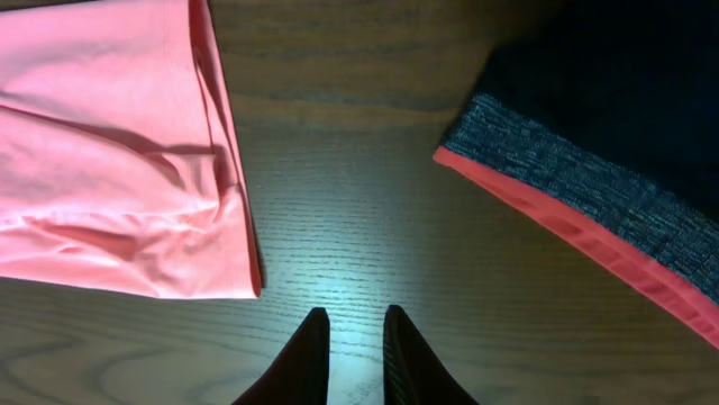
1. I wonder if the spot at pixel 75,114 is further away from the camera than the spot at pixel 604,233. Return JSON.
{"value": true}
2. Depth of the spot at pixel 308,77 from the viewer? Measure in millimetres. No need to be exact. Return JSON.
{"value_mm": 229}
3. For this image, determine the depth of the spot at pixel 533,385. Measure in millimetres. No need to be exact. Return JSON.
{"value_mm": 259}
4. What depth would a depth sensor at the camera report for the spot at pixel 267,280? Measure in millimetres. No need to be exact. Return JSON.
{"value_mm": 270}
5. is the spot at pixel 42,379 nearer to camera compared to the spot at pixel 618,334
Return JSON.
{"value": false}
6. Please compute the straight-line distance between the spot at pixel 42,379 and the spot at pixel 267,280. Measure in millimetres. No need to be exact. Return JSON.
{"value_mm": 254}
